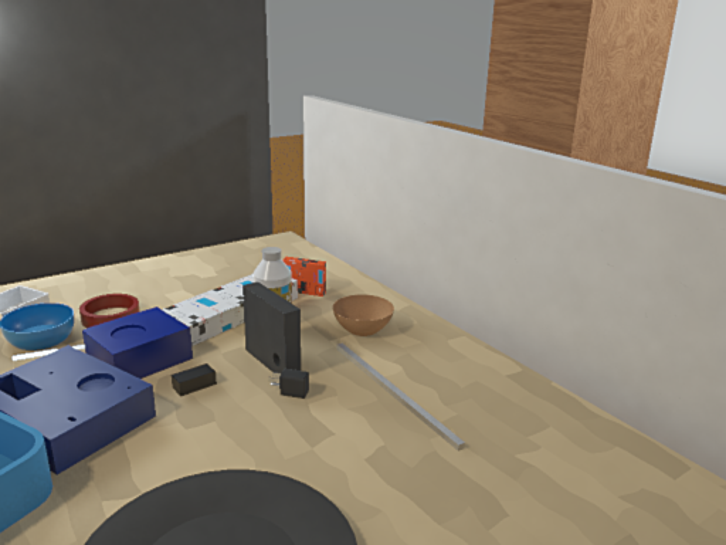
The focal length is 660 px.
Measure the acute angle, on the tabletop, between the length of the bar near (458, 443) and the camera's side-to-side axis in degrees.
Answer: 58
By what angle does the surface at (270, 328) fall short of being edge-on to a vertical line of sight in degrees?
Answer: 0
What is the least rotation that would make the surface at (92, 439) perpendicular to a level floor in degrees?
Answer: 0
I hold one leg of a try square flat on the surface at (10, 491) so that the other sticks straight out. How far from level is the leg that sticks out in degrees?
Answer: 0
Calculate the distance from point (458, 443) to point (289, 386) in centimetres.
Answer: 23.4
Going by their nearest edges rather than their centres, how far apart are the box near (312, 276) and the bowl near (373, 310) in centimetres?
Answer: 9.2
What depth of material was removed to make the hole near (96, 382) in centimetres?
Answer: 0.8
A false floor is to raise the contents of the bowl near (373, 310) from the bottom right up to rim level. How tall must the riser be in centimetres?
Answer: 3.5
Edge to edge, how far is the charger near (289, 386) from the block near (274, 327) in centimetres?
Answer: 1.0
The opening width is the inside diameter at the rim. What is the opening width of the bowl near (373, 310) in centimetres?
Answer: 9.6
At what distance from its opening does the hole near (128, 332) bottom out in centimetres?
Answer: 0.5
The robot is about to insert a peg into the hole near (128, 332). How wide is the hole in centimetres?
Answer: 4.7
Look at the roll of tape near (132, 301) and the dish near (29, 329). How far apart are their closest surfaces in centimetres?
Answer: 1.4
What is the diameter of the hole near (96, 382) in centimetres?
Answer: 4.4
